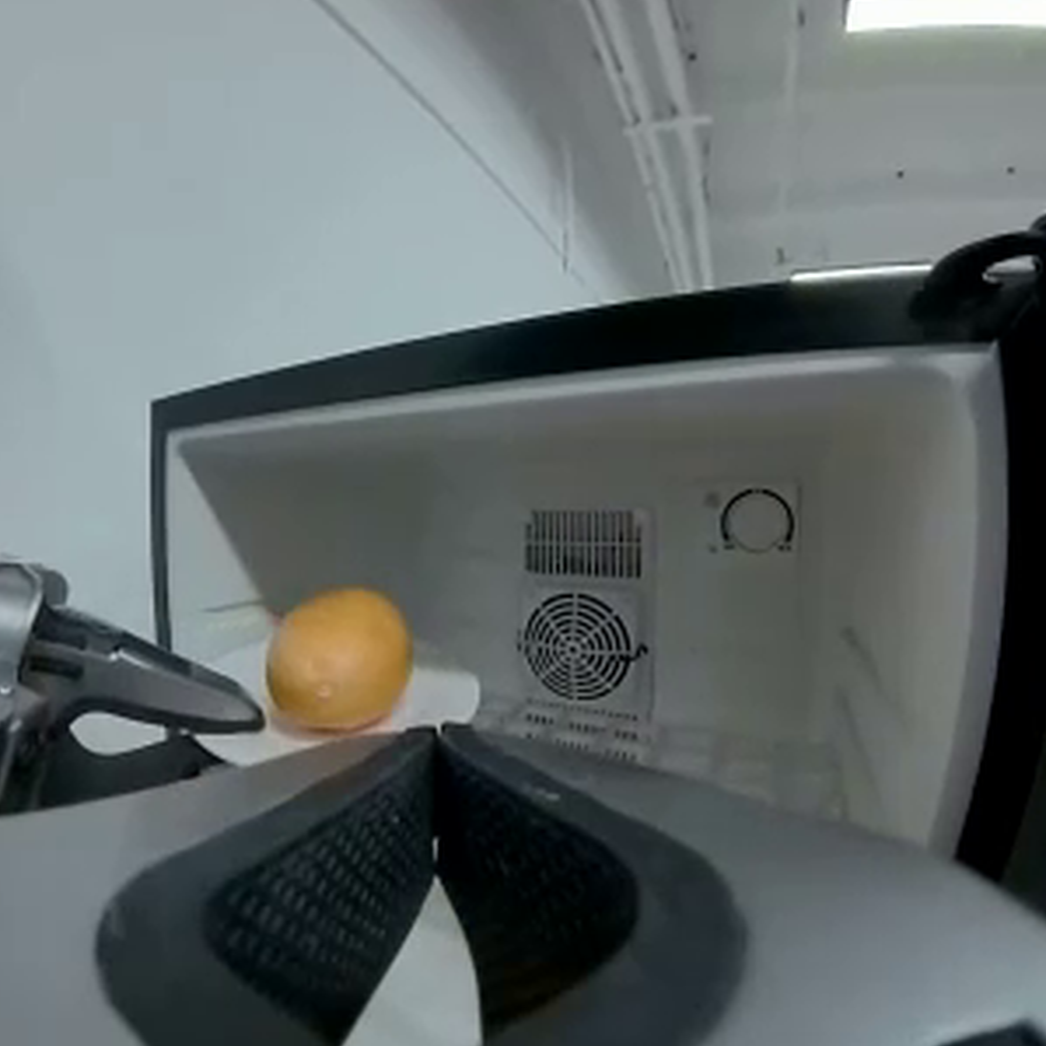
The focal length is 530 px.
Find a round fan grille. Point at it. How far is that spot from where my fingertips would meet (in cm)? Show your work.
Where the fingertips would meet: at (414, 709), depth ≈ 10.7 cm
Round fan grille: at (578, 645), depth ≈ 35.0 cm
Forward = object depth − fingertip depth = 35.0 − 10.7 = 24.3 cm
Right of the fingertips ≈ 9.8 cm
Down from the fingertips ≈ 7.5 cm
Straight-line distance = √(forward² + right² + down²) = √(24.3² + 9.8² + 7.5²) = 27.3 cm
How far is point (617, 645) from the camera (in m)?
0.34
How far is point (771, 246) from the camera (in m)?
3.56
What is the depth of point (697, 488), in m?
0.32
